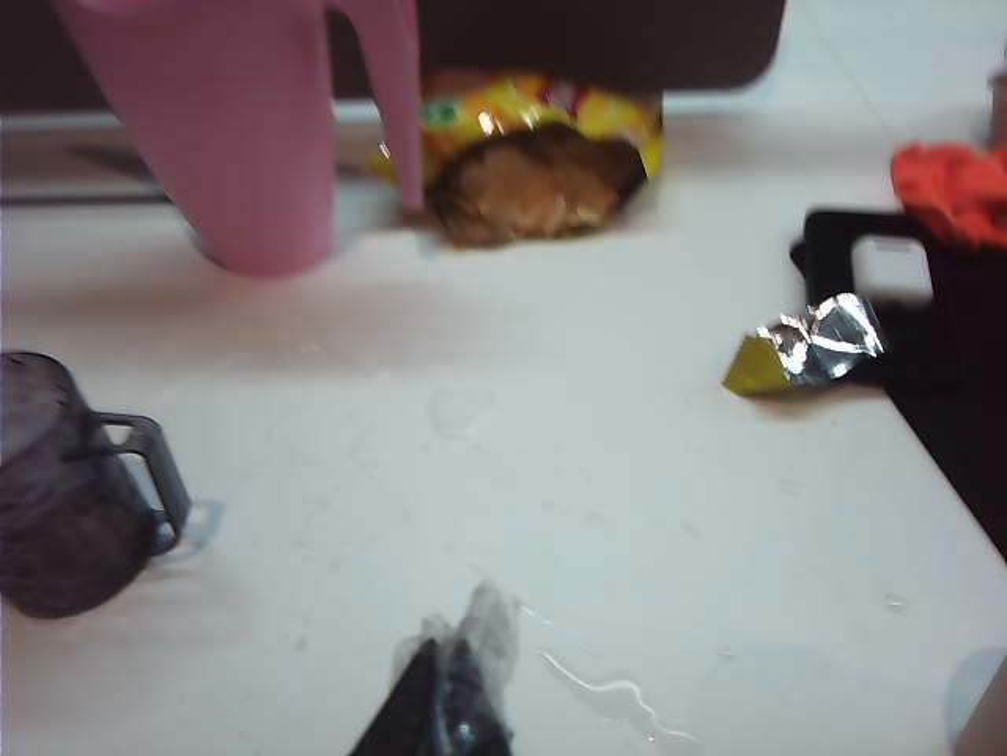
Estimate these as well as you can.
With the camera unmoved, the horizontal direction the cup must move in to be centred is right.
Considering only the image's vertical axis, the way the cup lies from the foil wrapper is down.
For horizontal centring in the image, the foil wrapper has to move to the left.
